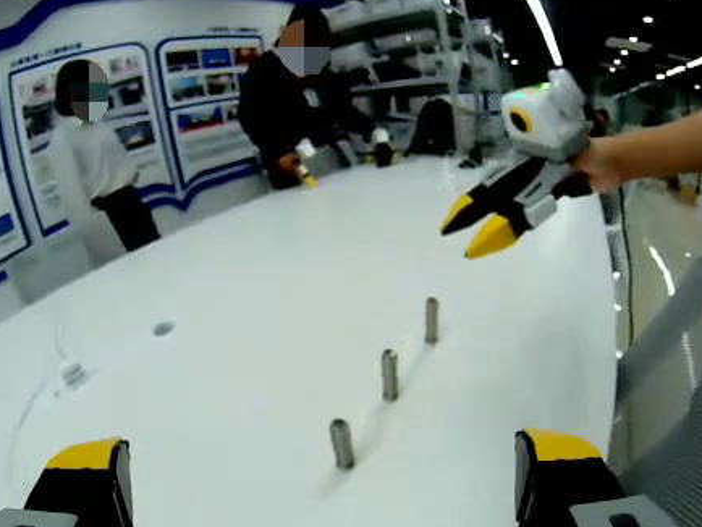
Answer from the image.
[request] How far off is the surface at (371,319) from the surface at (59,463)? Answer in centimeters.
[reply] about 41.5 cm
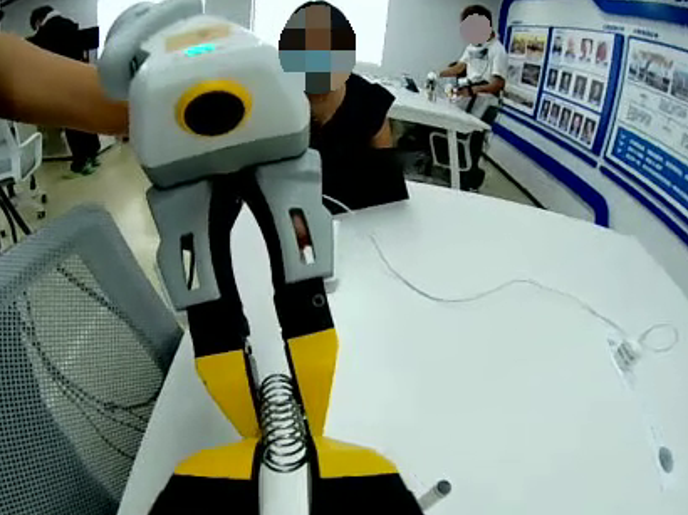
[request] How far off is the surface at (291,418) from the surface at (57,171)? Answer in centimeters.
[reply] about 369.6 cm
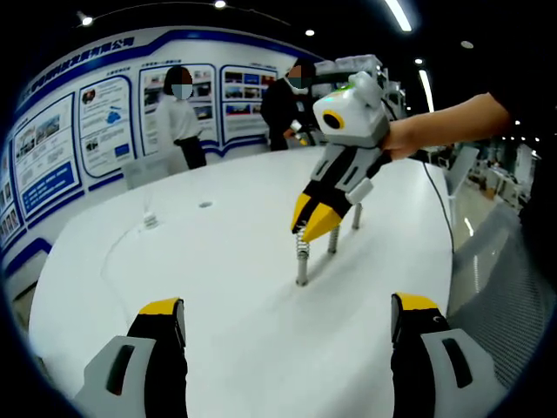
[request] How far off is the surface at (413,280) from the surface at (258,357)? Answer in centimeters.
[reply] about 25.4 cm
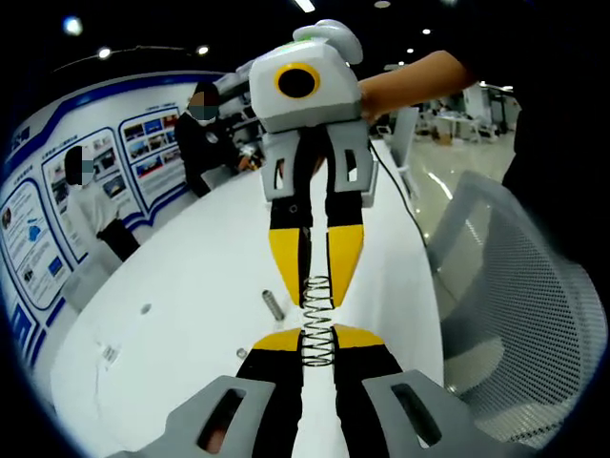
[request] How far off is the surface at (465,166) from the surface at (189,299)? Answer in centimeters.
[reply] about 371.9 cm
